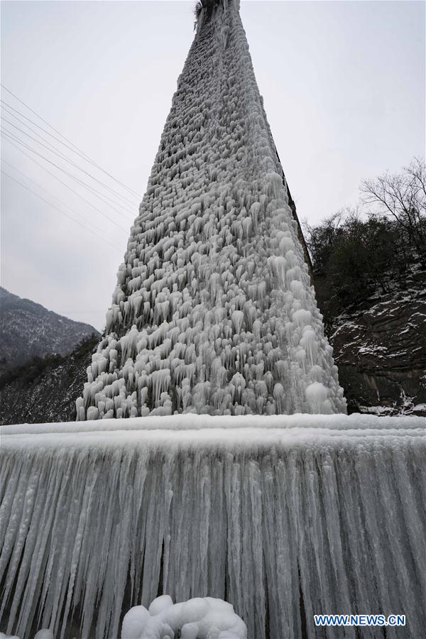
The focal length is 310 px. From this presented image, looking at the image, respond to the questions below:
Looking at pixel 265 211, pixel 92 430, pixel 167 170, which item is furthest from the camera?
pixel 167 170

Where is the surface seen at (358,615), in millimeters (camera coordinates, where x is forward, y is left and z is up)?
(1411, -655, -1337)

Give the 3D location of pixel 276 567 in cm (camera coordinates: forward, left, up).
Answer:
(153, -31, -121)

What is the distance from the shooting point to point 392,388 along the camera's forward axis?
703 centimetres

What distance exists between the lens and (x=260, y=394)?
2996mm

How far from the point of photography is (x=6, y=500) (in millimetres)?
2002

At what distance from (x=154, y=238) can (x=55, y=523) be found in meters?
3.76

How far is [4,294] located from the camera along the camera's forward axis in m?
47.4

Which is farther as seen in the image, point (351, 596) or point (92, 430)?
point (92, 430)

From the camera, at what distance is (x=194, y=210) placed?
4.45 meters

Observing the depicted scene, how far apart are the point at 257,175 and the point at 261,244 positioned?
107 centimetres

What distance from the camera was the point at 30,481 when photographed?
2.02m

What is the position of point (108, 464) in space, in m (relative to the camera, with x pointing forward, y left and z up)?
(1.89, 0.63, -0.88)

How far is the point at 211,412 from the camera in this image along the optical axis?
3.11 m

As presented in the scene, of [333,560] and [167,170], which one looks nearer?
[333,560]

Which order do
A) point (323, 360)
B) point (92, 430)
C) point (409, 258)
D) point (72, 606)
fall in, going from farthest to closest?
1. point (409, 258)
2. point (323, 360)
3. point (92, 430)
4. point (72, 606)

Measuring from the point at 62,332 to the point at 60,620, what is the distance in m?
41.6

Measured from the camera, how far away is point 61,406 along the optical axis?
41.1 ft

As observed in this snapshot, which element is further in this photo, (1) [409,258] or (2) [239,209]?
(1) [409,258]

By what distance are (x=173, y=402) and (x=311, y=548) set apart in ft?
6.53

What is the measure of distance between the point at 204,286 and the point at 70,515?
2625mm

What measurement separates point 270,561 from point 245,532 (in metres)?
0.17

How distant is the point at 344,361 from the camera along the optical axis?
8008 mm
